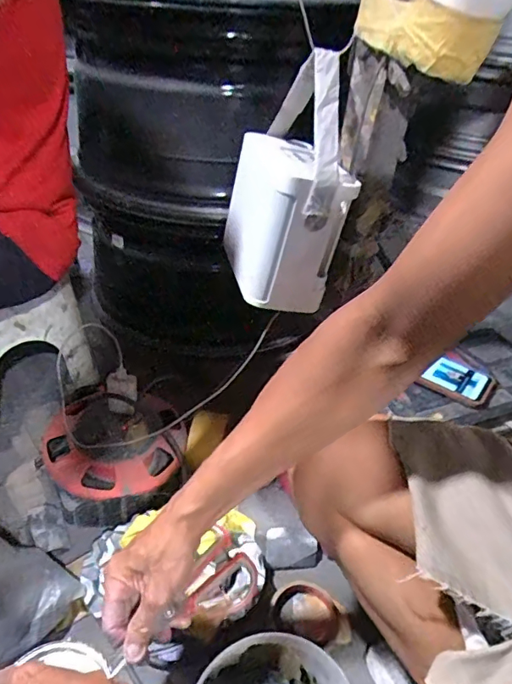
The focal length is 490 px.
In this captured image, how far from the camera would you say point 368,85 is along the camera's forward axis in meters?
0.548

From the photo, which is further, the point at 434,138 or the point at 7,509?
the point at 434,138

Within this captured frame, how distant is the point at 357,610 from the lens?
602mm

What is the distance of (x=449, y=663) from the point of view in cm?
38.8

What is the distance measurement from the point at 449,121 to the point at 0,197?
3.222 feet

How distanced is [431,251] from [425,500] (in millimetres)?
219

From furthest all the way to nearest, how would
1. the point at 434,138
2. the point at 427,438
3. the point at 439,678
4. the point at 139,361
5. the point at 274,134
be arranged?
the point at 434,138
the point at 139,361
the point at 274,134
the point at 427,438
the point at 439,678

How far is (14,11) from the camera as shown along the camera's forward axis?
484 mm

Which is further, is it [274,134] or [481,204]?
[274,134]

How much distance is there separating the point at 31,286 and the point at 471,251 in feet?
1.836

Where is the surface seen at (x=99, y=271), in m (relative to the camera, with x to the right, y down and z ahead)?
(-0.350, -0.154, 1.072)

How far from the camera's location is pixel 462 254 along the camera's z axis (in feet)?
1.023

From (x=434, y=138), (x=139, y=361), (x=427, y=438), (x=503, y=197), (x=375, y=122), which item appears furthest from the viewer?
(x=434, y=138)

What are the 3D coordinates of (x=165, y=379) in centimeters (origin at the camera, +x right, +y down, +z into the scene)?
(-19.4, 8.2, 102.3)

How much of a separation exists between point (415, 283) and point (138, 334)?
74.3 centimetres

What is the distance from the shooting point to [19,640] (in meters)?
0.493

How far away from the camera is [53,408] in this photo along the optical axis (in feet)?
2.719

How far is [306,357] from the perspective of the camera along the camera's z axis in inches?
15.98

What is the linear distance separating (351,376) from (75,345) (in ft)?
1.918

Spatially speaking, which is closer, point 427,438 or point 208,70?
point 427,438

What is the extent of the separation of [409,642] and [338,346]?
28.2 cm

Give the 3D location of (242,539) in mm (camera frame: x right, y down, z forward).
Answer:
(-19, 259, 627)

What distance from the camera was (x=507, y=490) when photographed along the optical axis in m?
0.412
